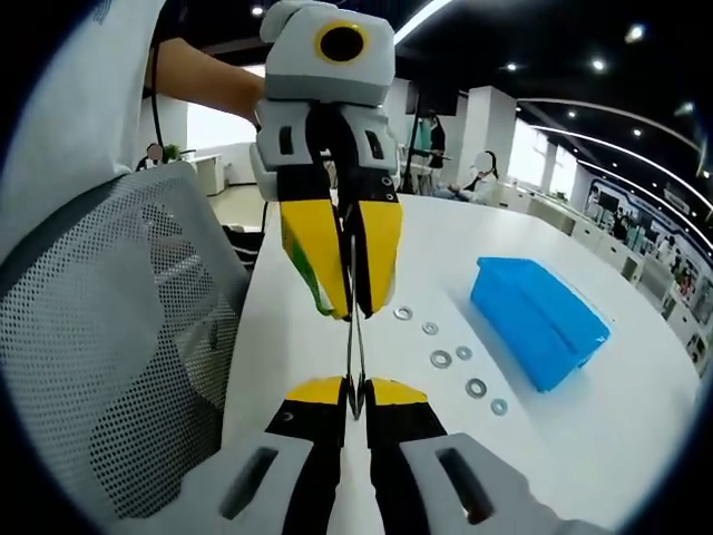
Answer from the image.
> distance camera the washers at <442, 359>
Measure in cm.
Somewhere near 18.9 cm.
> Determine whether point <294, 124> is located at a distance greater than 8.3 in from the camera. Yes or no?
no
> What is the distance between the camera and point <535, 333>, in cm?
16.7 cm.
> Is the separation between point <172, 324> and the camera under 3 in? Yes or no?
no
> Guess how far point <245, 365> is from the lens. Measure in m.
Maybe 0.160 m.
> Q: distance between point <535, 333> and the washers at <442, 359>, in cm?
Around 9.3 cm.
